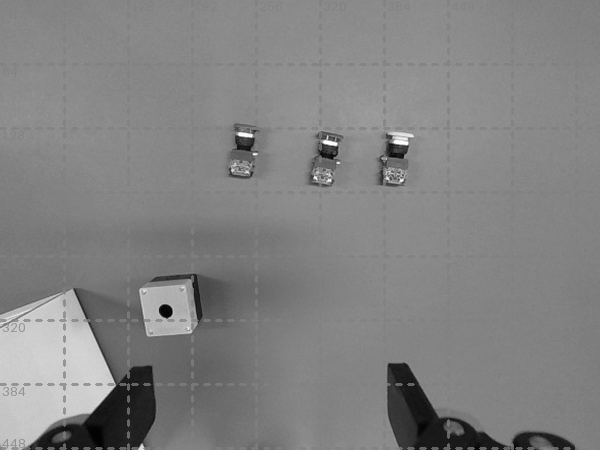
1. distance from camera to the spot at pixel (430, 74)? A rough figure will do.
Around 593 mm.
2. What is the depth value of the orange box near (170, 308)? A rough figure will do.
I'd say 606 mm.
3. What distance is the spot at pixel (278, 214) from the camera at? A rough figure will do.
Maybe 631 mm.
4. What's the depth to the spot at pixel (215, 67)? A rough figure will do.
It's 598 mm away.
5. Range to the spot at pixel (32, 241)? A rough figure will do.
Looks like 647 mm.
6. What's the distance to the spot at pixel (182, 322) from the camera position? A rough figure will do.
I'd estimate 599 mm.
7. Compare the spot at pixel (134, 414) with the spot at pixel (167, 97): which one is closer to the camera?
Looks like the spot at pixel (134, 414).
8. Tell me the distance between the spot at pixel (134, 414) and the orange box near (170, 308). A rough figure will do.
501 mm
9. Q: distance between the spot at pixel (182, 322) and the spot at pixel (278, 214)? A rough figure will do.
Around 222 mm, point to point.
